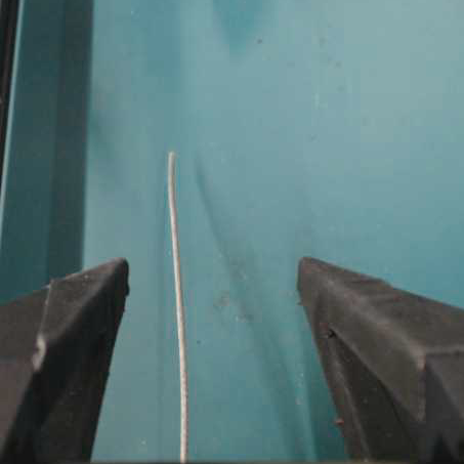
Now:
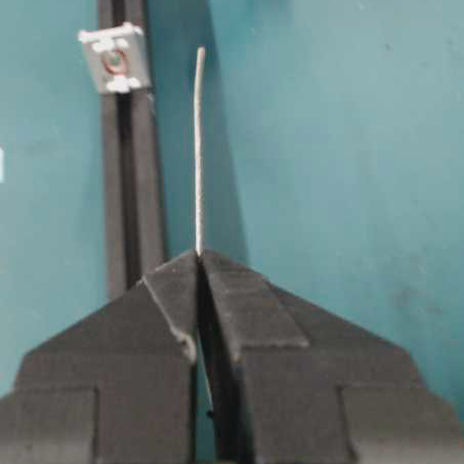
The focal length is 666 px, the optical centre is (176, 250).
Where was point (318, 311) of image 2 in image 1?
on the gripper
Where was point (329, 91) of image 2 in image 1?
[188, 84]
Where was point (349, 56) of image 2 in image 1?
[215, 49]
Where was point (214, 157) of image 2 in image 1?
[67, 142]
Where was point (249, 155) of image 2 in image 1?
[100, 143]
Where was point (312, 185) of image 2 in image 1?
[154, 179]
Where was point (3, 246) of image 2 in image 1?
out of view
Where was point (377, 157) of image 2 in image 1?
[220, 156]
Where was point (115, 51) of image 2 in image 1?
out of view
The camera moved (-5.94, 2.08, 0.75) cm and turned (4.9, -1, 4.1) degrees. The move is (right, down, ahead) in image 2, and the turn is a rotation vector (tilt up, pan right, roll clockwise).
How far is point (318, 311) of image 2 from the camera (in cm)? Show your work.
In image 1: it moves with the camera, so can't triangulate
Depth ≈ 10.2 cm
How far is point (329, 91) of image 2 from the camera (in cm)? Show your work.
In image 1: (188, 84)
Lens distortion: small
Without the rotation = (188, 84) rotated by (-4.9, 1, -4.1) degrees = (190, 142)
Shift in x = 190 − 329 = -139 px
Pixels from centre = 190 − 176 = 14 px
Depth = (focal length × move right − pixels from centre × move ahead) / shift = (666 × (-5.94) − 14 × 0.75) / (-139) = (-3956.04 − 10.5) / (-139) = -3966.54 / (-139) = 28.5 cm
